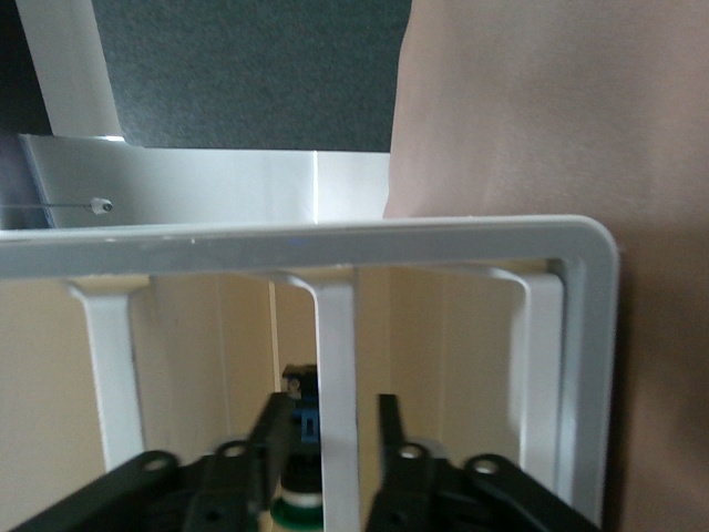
[INFO] depth of the button at pixel (296, 488): 21.2 cm
[INFO] farther target (the spot at (556, 396), the spot at (40, 440)): The spot at (40, 440)
[INFO] more distant of the spot at (572, 356) / the spot at (512, 486): The spot at (572, 356)
[INFO] the spot at (82, 407) distance to camera: 16.4 cm
